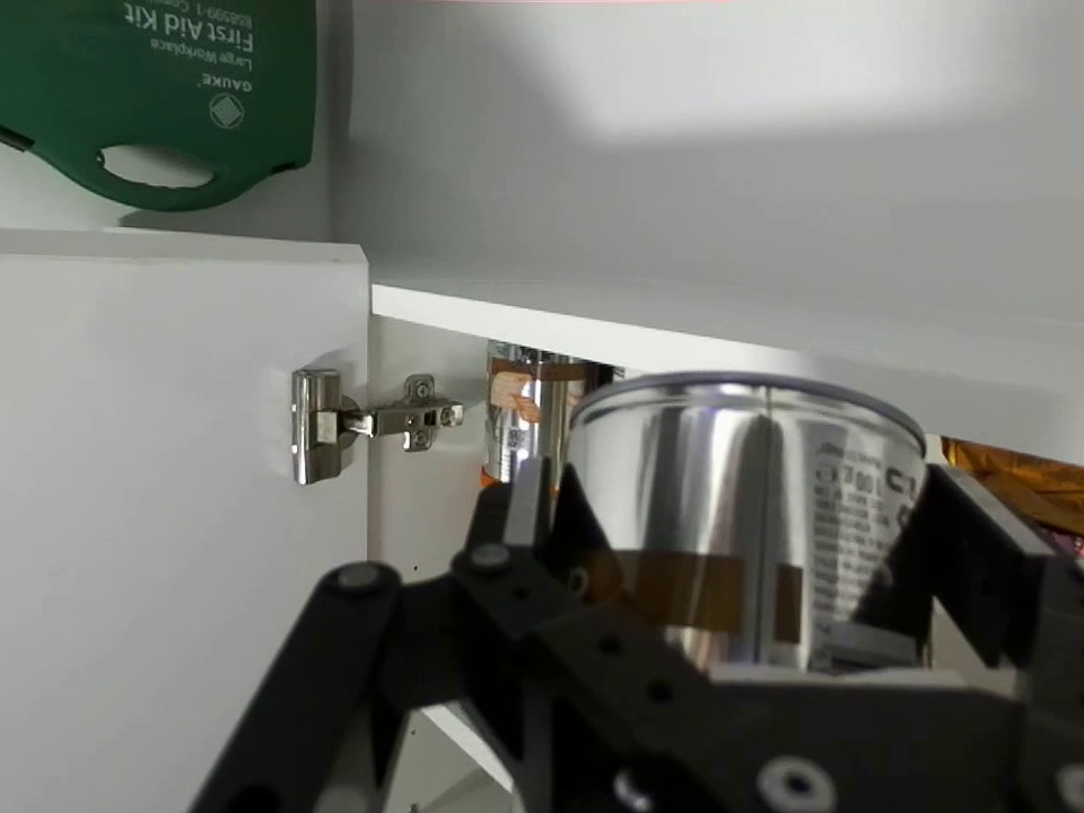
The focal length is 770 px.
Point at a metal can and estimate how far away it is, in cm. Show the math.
Position in the image: (749, 472)
Endpoints: (591, 515), (902, 527)
Span in pixels = √((902 − 591)² + (527 − 515)²) = 311 px
Real span ≈ 5.6 cm
Depth = focal length × real span / span in pixels = 770 × 5.6 / 311 = 13.9 cm
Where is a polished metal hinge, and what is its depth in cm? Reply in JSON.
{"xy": [332, 421], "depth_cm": 45.5}
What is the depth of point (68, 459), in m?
0.39
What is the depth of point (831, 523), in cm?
13.2
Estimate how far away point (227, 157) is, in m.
0.90
